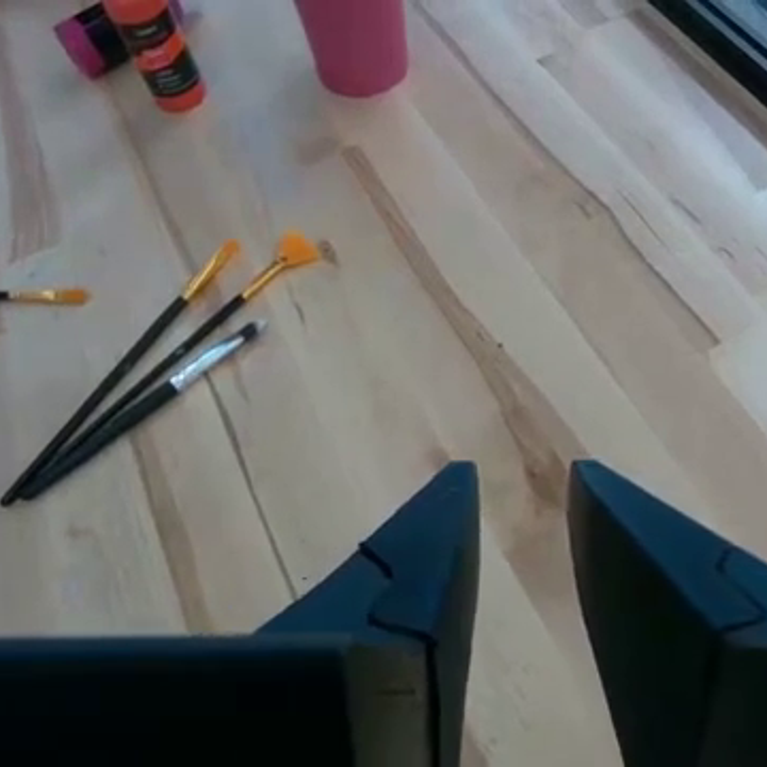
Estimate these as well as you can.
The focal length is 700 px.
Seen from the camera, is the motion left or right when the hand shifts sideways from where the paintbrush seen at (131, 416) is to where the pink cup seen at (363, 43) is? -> Right
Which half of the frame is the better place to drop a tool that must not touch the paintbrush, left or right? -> Right
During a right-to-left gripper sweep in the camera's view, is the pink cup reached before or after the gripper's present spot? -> After
